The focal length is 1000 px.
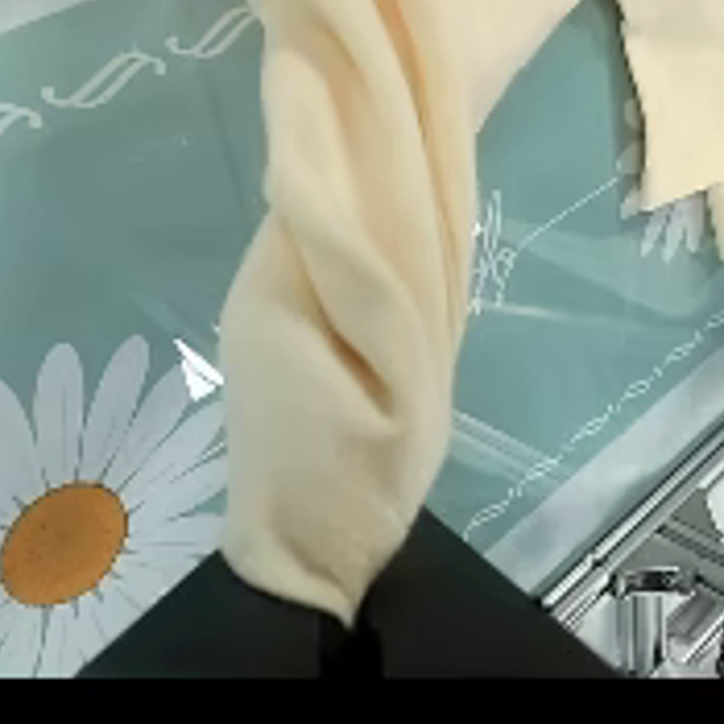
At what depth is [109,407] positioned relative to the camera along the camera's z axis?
273 mm

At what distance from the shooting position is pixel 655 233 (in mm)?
429

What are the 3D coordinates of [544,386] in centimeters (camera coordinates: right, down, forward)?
(7.5, 1.0, 41.2)

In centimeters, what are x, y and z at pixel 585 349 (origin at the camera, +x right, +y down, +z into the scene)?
(9.5, -0.5, 42.4)

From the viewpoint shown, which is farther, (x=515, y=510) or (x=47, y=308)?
(x=515, y=510)

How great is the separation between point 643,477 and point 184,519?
0.279 meters

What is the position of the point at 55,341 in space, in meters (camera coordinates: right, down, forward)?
(-0.079, -0.005, 0.255)

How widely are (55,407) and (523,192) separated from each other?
0.186 m

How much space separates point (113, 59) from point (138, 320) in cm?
6.9

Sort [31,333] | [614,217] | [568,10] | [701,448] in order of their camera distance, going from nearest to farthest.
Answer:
[31,333], [568,10], [614,217], [701,448]

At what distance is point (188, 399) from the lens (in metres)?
0.290

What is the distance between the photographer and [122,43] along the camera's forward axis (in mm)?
241

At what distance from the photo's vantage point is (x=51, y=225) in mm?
244

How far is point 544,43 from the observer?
0.340 meters

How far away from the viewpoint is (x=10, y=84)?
226 millimetres

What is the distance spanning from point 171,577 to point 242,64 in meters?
0.156

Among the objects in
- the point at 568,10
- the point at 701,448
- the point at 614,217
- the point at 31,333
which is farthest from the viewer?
the point at 701,448

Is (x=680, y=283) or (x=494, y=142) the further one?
(x=680, y=283)

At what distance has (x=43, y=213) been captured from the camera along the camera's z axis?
242 millimetres

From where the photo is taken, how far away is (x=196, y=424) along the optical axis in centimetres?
29.5

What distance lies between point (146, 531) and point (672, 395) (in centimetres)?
29.4

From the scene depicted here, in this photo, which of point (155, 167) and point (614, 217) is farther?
point (614, 217)

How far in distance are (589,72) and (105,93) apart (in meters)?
0.194
